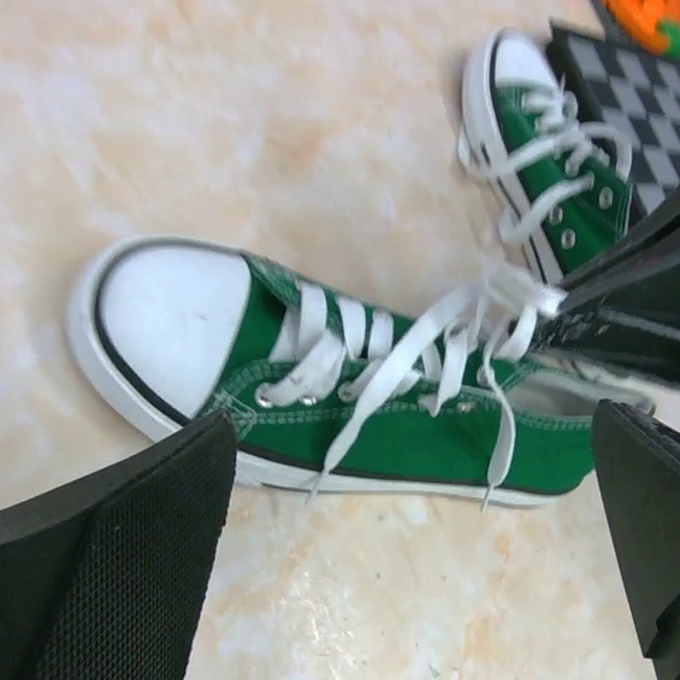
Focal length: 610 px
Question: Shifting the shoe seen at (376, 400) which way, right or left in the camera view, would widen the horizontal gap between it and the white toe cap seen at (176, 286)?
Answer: right

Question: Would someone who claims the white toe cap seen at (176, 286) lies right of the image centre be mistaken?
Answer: yes

